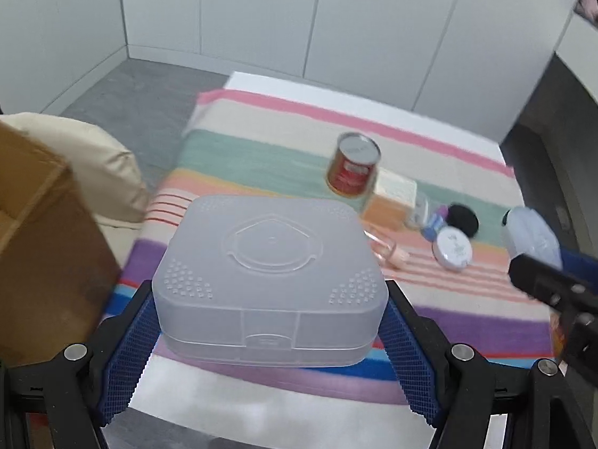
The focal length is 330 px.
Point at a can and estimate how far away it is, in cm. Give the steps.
Location: (355, 158)
Endpoints: (333, 158), (374, 172)
Span in pixels = sqrt((374 - 333)^2 + (172 - 158)^2) = 43 px
Physical span ≈ 5.2 cm
Depth = focal length * physical span / span in pixels = 330 * 5.2 / 43 = 39.9 cm
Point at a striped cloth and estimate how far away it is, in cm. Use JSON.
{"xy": [243, 141], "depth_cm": 45.2}
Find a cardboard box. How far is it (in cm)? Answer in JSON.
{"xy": [1, 281], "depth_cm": 14.0}
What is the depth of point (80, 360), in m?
0.066
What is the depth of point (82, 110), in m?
1.182
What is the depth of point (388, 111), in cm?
54.7
